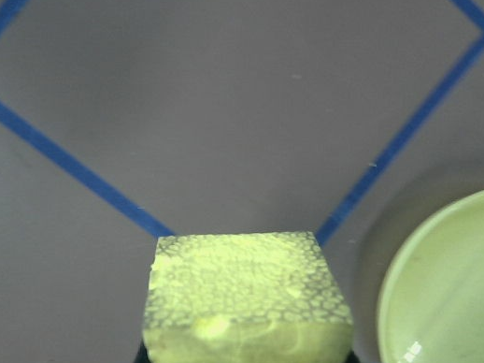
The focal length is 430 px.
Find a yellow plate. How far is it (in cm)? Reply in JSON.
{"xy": [440, 321], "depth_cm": 30.6}
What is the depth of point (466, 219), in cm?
29.8
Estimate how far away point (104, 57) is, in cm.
26.0
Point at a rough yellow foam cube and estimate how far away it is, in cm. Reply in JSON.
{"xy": [249, 319], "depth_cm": 11.9}
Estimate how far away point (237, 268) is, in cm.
14.3
